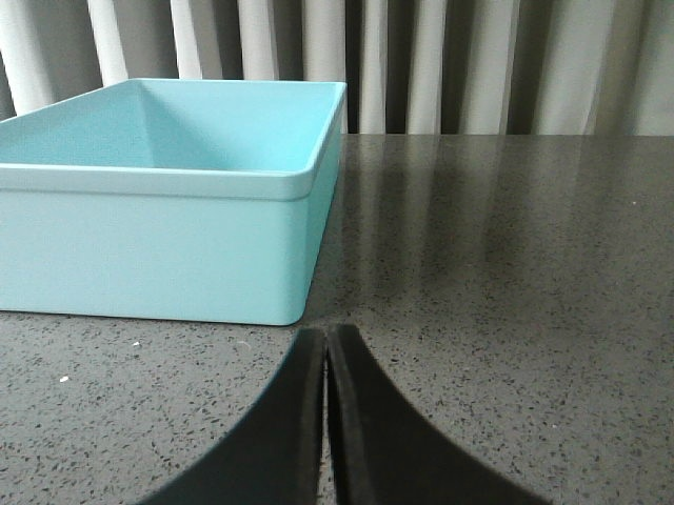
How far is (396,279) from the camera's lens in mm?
371

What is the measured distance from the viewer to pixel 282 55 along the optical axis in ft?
2.421

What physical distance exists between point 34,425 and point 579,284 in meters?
0.338

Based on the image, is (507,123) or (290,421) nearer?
(290,421)

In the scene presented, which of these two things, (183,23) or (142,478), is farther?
(183,23)

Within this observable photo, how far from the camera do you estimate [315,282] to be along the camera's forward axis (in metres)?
0.369

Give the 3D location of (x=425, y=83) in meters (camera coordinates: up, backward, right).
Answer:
(0.206, -0.733, 0.125)

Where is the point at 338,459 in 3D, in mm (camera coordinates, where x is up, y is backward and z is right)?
(-37, -83, 0)

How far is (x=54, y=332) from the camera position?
1.035 ft

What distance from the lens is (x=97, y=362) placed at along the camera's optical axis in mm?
292

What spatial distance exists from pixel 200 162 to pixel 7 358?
1.129 ft

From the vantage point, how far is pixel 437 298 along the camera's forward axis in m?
0.349

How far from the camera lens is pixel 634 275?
37.1 centimetres

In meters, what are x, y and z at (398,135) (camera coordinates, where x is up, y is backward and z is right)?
(0.135, -0.742, 0.087)

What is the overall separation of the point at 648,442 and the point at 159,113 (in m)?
0.539

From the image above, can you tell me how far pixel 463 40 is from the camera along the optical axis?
0.721 m

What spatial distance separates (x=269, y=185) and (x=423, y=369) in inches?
5.15

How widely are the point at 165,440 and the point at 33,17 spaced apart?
68.4cm

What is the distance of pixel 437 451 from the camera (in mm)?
68

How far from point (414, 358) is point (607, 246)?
216mm

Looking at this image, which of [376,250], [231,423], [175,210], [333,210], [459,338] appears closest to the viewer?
[231,423]

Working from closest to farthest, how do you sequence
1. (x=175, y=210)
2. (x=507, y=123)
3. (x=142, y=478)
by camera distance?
1. (x=142, y=478)
2. (x=175, y=210)
3. (x=507, y=123)

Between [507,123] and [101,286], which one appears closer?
[101,286]
